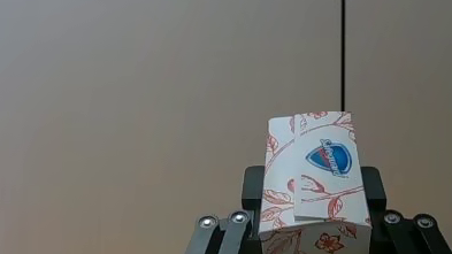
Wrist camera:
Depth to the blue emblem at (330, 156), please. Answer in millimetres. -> 160 mm or so.
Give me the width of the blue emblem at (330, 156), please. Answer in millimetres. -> I'd say 15 mm.
